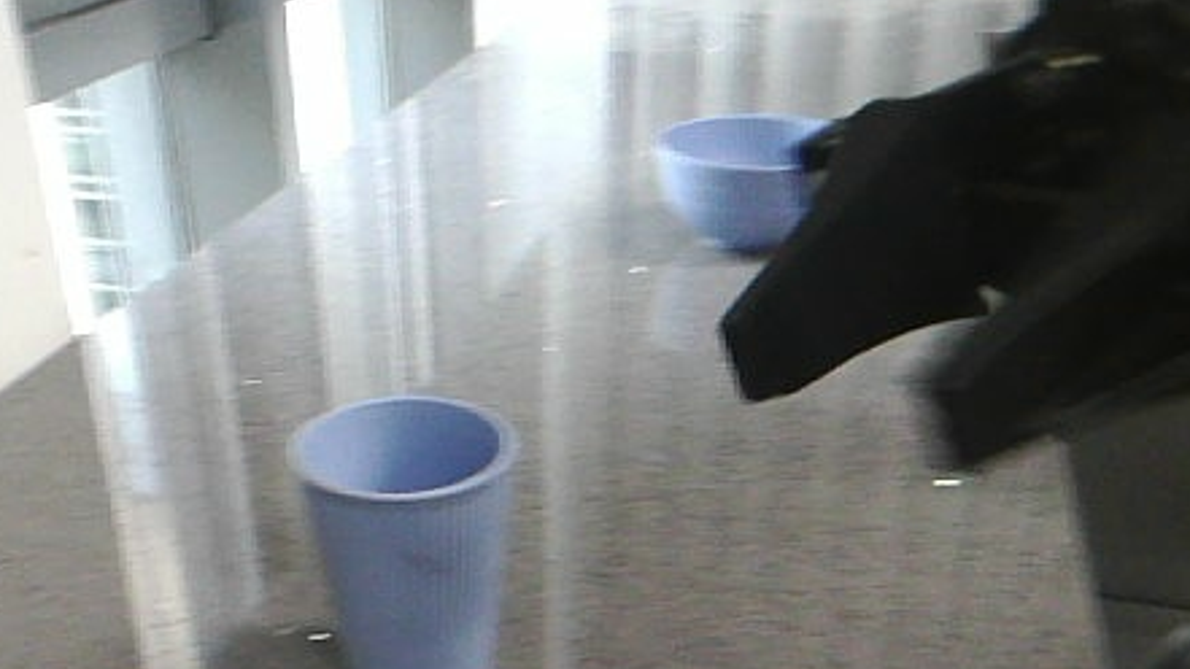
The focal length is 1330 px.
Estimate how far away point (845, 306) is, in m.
0.313
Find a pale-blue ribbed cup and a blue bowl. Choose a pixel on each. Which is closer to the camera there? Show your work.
Pale-blue ribbed cup: pixel (406, 554), depth ≈ 48.4 cm
Blue bowl: pixel (740, 173), depth ≈ 91.6 cm
Comparison: 48.4 < 91.6
Answer: pale-blue ribbed cup
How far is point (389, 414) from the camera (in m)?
0.532
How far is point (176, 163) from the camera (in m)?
1.765
